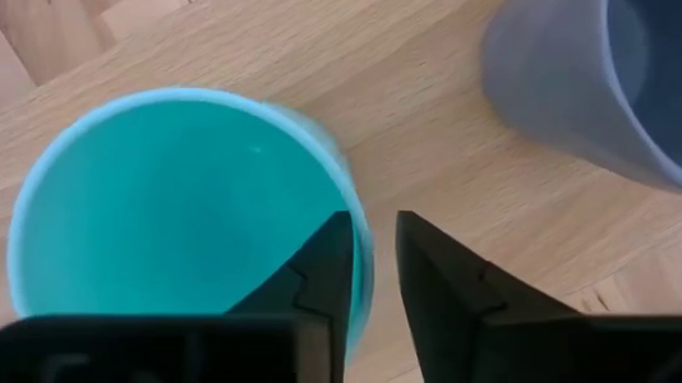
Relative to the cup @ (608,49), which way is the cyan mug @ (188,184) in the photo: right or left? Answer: left
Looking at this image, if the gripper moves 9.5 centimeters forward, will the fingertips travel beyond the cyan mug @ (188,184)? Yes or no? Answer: yes
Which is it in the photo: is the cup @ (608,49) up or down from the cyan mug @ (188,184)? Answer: up
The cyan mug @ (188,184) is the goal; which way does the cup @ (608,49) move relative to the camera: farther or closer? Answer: farther
